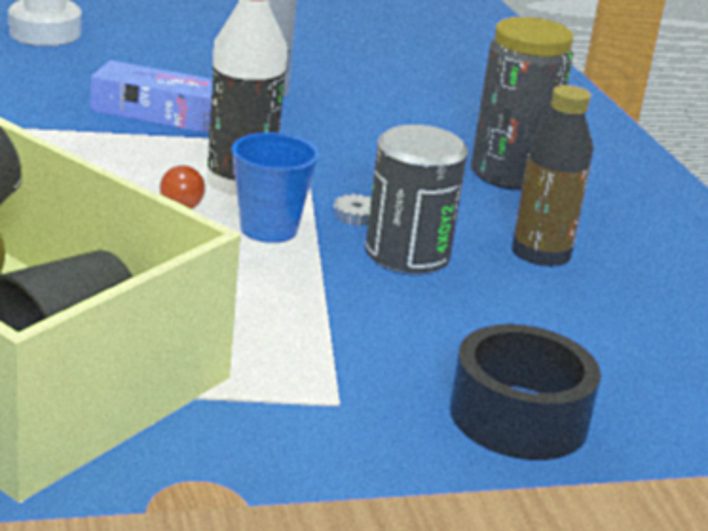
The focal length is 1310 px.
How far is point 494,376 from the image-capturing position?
0.99 meters

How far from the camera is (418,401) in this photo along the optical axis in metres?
0.97

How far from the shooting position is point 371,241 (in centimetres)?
112.9

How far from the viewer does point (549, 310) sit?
1.10 metres

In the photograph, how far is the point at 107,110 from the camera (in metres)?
1.35

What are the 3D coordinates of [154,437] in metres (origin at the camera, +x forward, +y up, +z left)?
(0.894, -0.117, 0.135)

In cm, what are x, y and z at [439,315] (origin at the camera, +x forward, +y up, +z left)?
(107.4, -4.0, -6.8)

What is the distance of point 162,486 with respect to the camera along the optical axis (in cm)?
85.1

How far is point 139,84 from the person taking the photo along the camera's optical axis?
1.32m

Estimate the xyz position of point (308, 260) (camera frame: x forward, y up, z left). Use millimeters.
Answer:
(1125, 4, 39)

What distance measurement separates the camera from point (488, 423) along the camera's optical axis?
3.013 feet

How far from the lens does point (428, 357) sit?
40.13 inches

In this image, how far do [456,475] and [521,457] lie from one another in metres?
0.05
